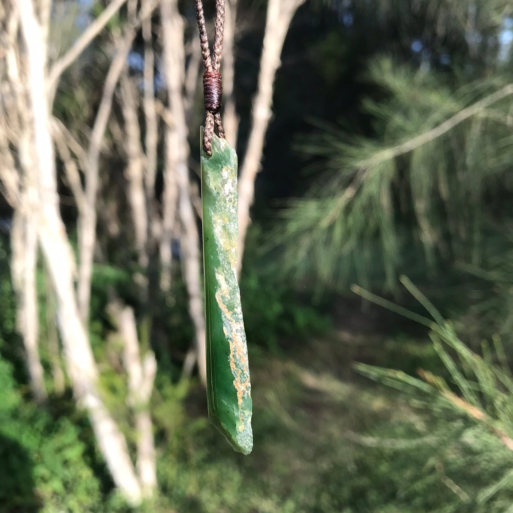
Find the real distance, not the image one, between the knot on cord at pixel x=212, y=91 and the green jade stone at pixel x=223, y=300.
4.9 centimeters.

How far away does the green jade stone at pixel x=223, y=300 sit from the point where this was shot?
13.9 centimeters.

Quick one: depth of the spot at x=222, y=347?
13.9 centimeters.

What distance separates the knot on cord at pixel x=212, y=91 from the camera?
13.8 centimeters.

